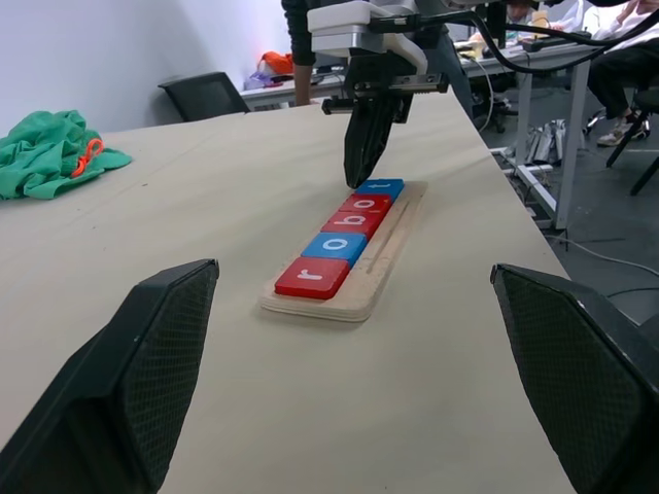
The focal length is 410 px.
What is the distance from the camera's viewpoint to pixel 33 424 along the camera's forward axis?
2.12 inches

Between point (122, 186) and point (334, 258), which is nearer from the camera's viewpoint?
point (334, 258)

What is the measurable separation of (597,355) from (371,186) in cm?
23.5

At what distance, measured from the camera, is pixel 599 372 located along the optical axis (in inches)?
2.47

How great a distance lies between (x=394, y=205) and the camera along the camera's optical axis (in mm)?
280

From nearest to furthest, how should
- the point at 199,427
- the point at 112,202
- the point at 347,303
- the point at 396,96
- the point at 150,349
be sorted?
the point at 150,349
the point at 199,427
the point at 347,303
the point at 396,96
the point at 112,202

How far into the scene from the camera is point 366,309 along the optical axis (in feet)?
0.597

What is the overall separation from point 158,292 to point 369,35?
246 millimetres

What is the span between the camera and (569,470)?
0.232 ft

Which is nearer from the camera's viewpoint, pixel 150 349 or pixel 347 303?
pixel 150 349

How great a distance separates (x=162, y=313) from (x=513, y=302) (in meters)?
0.074

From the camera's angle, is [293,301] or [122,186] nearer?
[293,301]

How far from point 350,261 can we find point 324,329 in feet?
0.141

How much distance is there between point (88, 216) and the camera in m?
0.391

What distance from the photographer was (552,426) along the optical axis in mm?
76

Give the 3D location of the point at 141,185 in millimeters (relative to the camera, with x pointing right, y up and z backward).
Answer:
(-212, 72, -456)

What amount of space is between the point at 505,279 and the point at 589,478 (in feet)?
0.144

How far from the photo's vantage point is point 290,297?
0.643ft

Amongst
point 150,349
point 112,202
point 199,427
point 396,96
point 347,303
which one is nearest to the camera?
point 150,349

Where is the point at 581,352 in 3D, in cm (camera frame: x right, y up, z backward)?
(4.2, -1.7, -6.7)

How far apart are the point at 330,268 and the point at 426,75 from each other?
175 mm

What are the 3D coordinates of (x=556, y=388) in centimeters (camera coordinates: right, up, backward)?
(4.2, -2.6, -7.4)

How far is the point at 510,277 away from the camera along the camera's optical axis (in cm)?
9.4
